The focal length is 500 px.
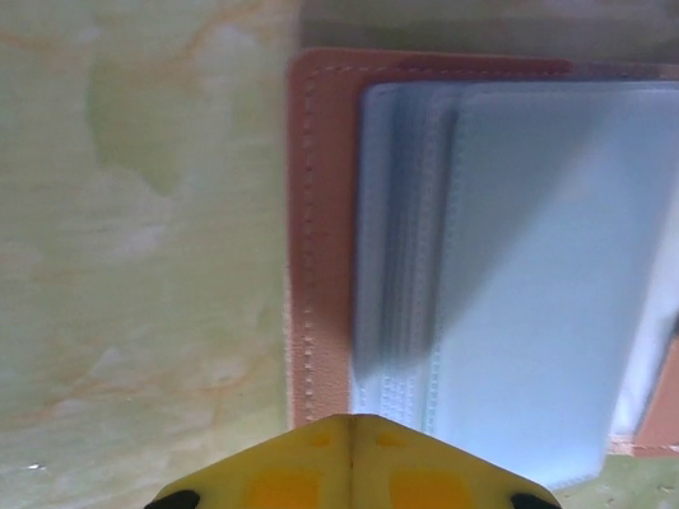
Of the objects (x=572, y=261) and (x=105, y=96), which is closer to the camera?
(x=105, y=96)

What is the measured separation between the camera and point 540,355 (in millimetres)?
108

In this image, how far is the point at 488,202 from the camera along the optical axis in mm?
89

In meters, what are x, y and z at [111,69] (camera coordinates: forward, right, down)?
(0.071, -0.033, -0.026)

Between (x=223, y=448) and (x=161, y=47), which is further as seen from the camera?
(x=223, y=448)

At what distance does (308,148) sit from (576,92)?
47 millimetres

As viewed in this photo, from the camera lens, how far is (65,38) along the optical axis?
68 millimetres

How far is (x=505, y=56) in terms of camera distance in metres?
0.094

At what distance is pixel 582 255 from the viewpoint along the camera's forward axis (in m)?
0.101

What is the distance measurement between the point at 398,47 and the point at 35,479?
99 millimetres

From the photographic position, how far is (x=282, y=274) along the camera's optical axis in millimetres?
93

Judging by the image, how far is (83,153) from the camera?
0.074 meters

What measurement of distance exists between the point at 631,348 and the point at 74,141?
0.126 m

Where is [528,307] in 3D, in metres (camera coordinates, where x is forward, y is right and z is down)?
(0.101, 0.038, 0.011)

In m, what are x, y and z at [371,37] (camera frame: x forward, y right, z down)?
(0.084, 0.005, -0.037)

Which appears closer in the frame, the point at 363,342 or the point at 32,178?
the point at 32,178

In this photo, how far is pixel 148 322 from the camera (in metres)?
0.086

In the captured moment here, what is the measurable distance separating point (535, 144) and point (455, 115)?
17 mm

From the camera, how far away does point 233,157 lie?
82 millimetres

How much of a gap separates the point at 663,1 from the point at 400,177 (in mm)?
75
